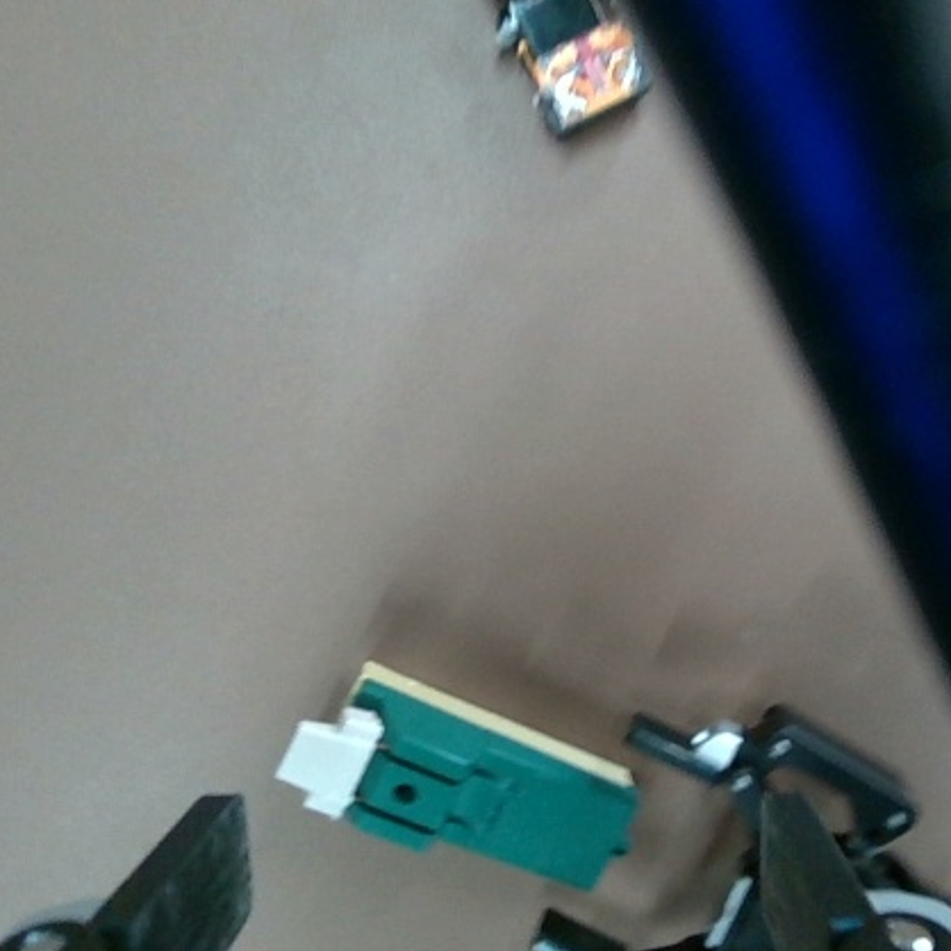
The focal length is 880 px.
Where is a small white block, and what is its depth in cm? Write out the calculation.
Pixel: (326, 758)
Edge pixels: (305, 805), (351, 708)
Size in pixels = sqrt((351 - 305)**2 + (805 - 708)**2) = 107 px
Real size ~ 3.9 cm
Depth = focal length * real size / size in pixels = 880 * 3.9 / 107 = 32.1 cm
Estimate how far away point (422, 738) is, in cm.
31.7
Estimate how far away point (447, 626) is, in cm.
35.3
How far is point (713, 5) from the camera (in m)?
0.309
